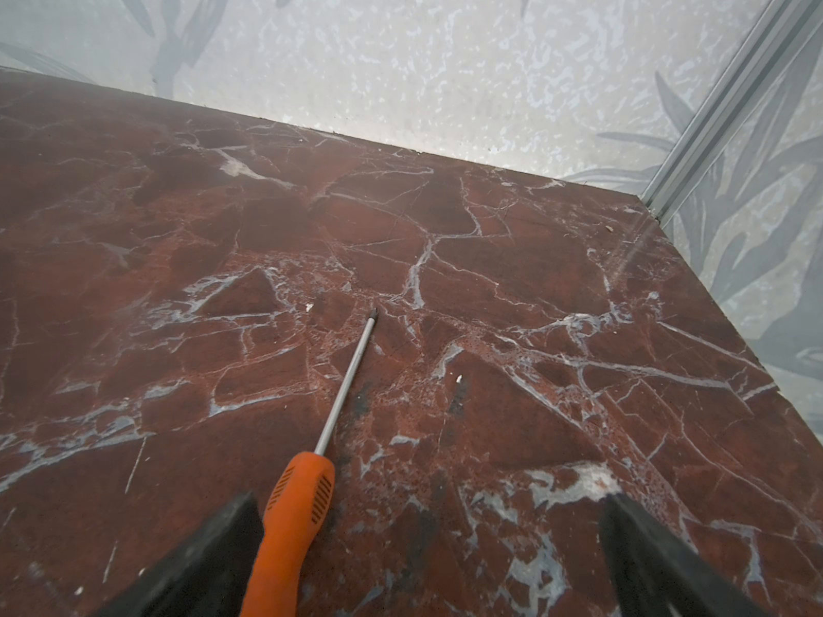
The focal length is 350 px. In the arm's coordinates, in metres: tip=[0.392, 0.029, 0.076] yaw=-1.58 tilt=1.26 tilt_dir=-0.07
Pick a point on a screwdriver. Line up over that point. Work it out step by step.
Screwdriver: at (307, 482)
Spot straight below the gripper: (394, 566)
Error right in the picture: about -0.037 m
Error up in the picture: about 0.022 m
Picture right, in the arm's axes = (cos(yaw), sin(yaw)) = (cos(-1.58), sin(-1.58)) = (-0.009, -1.000)
Picture up, in the arm's axes = (-sin(yaw), cos(yaw)) = (1.000, -0.009)
Move = error right * picture right + error up * picture up = -0.037 * (-0.009, -1.000) + 0.022 * (1.000, -0.009) = (0.022, 0.037) m
Target = tip + move = (0.392, 0.029) + (0.022, 0.037) = (0.414, 0.066) m
Length of the move = sqrt(0.022^2 + 0.037^2) = 0.043 m
Lined up before moving (within 0.02 m)? 0.043 >= 0.02, so no
